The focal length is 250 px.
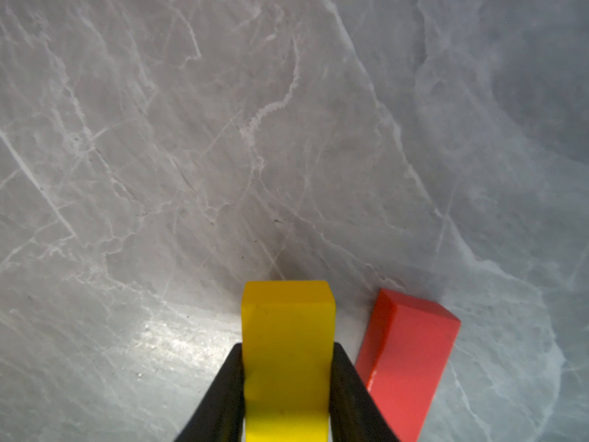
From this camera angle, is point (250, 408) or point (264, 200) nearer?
point (250, 408)

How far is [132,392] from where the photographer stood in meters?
0.115

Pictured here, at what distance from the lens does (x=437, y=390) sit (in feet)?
0.411

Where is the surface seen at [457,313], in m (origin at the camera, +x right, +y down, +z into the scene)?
(0.076, 0.040, 0.120)

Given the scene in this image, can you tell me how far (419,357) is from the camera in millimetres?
104

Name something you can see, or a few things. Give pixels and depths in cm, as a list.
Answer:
- yellow wooden block (288, 318): 8.0 cm

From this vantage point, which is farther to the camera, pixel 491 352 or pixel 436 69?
pixel 491 352

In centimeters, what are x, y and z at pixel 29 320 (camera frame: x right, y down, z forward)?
(-11.7, 4.1, 10.7)

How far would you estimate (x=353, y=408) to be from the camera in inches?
2.59

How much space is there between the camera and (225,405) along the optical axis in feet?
0.219

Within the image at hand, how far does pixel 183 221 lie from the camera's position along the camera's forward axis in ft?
0.342

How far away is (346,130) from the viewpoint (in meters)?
0.103

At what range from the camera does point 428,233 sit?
0.112 m

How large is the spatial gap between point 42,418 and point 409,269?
0.596 feet

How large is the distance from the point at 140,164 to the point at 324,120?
77mm

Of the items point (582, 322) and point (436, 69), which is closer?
point (436, 69)

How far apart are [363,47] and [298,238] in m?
0.077

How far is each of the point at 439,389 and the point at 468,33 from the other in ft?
0.492
